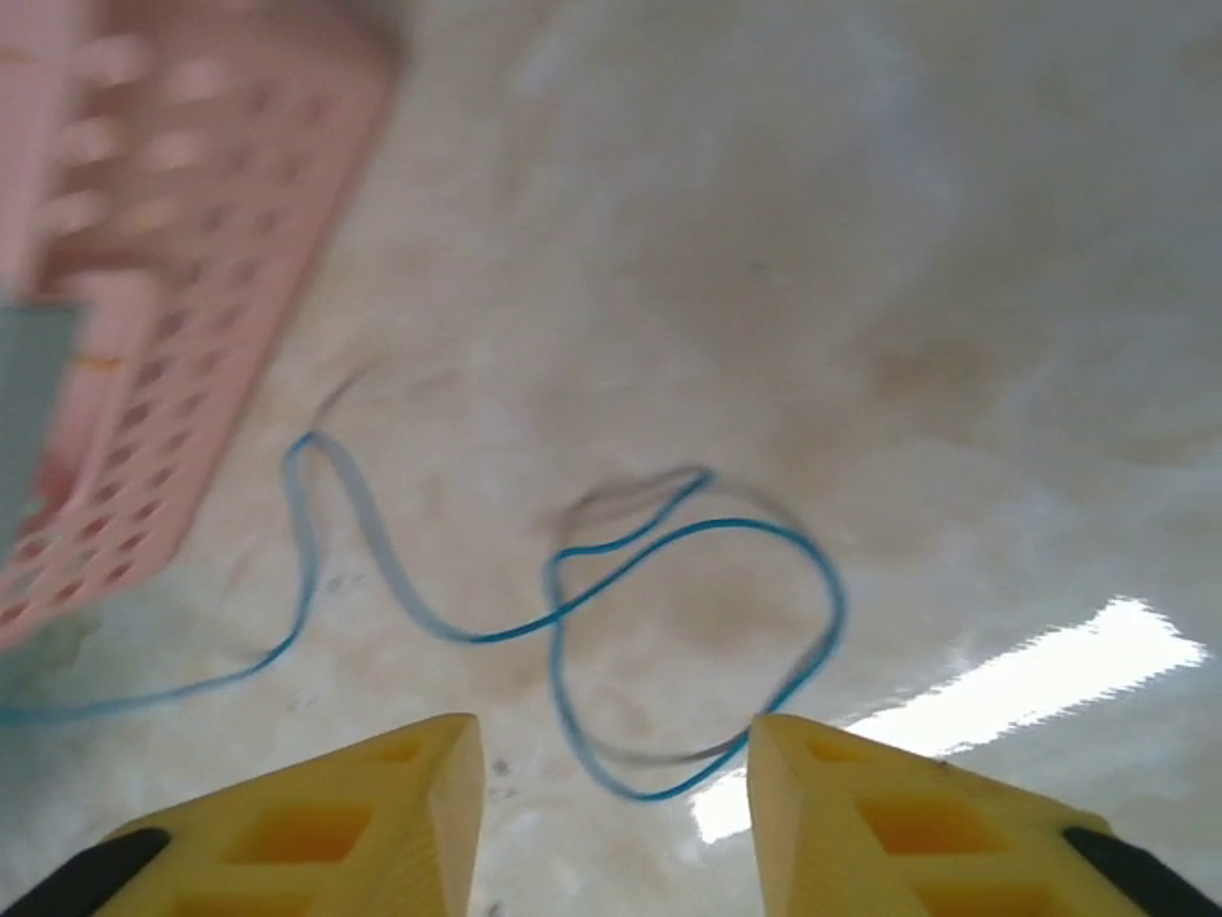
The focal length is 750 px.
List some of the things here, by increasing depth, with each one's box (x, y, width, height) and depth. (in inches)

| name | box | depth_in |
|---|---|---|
| gray object | [0, 294, 80, 264] | 5.4 |
| pink plastic basket | [0, 0, 397, 648] | 5.7 |

